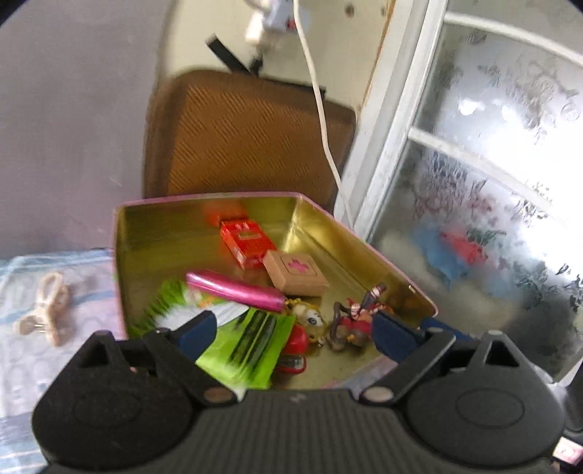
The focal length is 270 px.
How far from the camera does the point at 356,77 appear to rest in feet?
1.370

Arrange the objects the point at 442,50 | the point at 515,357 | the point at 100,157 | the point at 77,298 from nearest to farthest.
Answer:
the point at 515,357 < the point at 77,298 < the point at 100,157 < the point at 442,50

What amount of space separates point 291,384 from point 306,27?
0.417 metres

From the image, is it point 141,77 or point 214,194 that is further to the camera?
point 214,194

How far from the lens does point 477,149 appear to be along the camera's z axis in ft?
1.168

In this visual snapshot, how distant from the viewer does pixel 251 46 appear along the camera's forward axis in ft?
0.949

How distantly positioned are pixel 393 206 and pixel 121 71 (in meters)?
0.516

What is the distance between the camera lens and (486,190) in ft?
1.175

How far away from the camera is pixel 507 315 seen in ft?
1.161

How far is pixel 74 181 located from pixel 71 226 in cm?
6.5

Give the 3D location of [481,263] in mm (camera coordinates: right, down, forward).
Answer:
(314, 23, 389)

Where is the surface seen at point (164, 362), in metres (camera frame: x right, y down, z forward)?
(-0.040, 0.034, 0.070)

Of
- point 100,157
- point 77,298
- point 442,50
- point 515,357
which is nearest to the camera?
point 515,357

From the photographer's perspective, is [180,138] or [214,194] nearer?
[180,138]

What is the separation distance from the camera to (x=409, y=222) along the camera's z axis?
0.495 metres

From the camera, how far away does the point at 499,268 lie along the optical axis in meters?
0.361

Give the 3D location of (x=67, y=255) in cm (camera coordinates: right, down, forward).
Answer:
(-31.5, 0.7, 26.8)

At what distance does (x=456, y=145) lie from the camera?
38.7 centimetres

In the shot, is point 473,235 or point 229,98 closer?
point 229,98

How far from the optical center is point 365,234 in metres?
0.560

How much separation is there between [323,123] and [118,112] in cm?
25.6

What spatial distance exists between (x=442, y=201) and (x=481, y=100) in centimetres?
20.2

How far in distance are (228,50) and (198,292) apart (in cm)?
30.7
